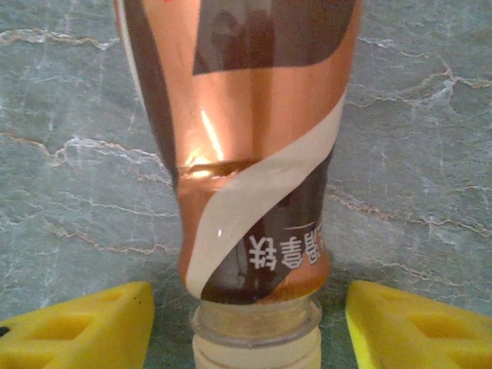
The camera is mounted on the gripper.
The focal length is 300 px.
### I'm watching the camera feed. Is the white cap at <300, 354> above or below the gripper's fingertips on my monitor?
Below.

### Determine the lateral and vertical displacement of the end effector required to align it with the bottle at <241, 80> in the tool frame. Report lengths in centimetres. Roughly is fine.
0 centimetres to the left, 7 centimetres up.

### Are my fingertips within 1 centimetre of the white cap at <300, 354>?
No.

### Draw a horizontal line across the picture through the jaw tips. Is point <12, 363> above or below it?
Below.

